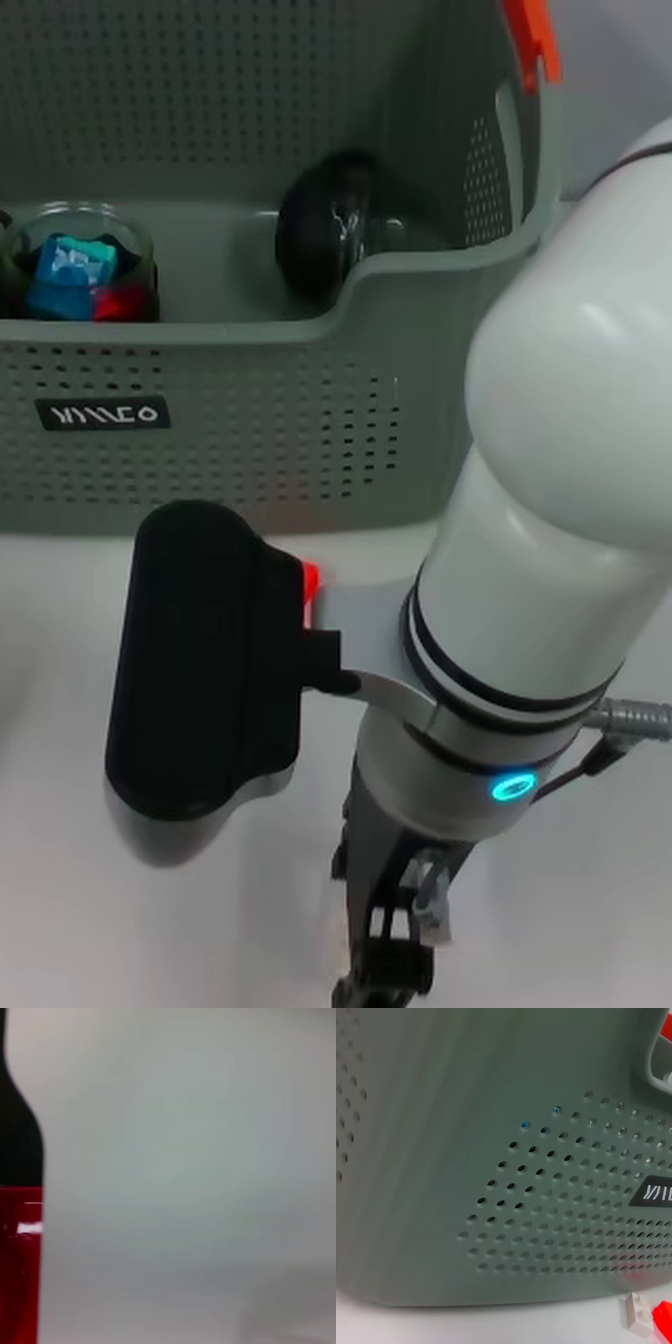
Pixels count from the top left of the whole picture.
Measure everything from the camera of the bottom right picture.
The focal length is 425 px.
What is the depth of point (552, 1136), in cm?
17.9
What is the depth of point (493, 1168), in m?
0.176
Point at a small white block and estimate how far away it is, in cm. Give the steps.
Position in the image: (637, 1314)
Edges: (627, 1316), (651, 1314)
Apparent size = √((651 - 627)² + (1316 - 1314)²) = 24 px
Actual size ≈ 1.8 cm
Depth = focal length · actual size / apparent size = 425 · 1.8 / 24 = 31.9 cm
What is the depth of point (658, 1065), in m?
0.468
